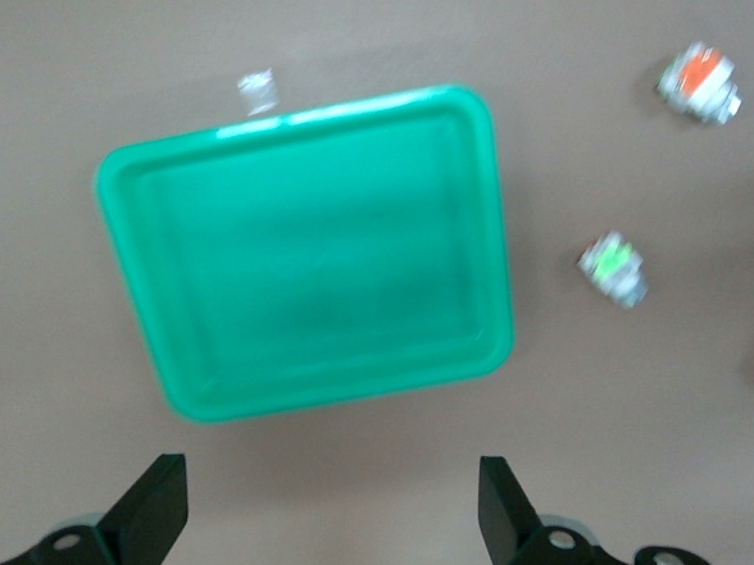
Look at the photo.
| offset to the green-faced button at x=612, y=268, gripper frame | 238 mm to the right, 47 mm up and 299 mm forward |
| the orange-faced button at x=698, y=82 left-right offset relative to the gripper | 287 mm to the right |
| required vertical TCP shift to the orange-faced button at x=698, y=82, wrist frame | 204 mm up |
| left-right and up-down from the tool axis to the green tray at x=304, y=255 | 47 mm to the left and 58 mm up |
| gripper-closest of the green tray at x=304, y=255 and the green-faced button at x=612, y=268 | The green tray |
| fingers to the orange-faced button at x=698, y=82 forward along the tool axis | 265 mm |
